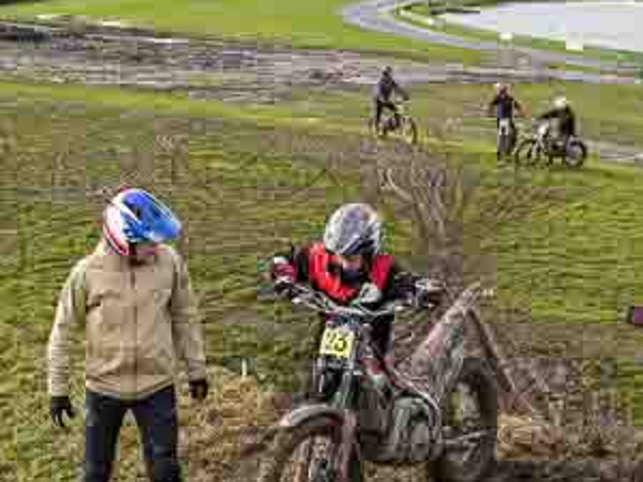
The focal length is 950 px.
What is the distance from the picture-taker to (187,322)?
20.4 ft

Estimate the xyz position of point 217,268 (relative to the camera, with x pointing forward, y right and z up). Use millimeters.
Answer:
(13298, -1463, -396)

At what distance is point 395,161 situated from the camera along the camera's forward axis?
21335 millimetres

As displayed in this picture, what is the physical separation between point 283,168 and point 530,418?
11621mm

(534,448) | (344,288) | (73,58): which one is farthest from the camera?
(73,58)

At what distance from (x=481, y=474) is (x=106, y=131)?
17.2 m

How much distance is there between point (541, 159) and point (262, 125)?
7.07m

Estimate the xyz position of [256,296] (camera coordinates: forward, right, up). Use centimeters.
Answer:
(1223, -85, -72)

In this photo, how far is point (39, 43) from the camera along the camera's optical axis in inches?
1919

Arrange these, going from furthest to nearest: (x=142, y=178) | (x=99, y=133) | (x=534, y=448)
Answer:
(x=99, y=133) > (x=142, y=178) > (x=534, y=448)

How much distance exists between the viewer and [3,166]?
18334mm

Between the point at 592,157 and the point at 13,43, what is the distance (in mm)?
32184

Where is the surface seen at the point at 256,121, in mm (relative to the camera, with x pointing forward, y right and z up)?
(25584, -1765, 3198)

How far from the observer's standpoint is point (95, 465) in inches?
238

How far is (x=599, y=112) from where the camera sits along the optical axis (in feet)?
119

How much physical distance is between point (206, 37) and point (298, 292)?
54.3m

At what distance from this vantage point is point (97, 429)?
19.9ft

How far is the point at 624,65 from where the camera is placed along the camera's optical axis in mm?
52902

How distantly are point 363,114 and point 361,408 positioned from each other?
26.2 meters

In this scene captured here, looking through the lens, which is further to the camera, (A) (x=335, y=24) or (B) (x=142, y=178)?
(A) (x=335, y=24)

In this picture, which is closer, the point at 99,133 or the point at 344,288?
the point at 344,288

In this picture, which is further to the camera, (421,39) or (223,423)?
(421,39)

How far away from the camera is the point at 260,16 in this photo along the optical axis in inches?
2881
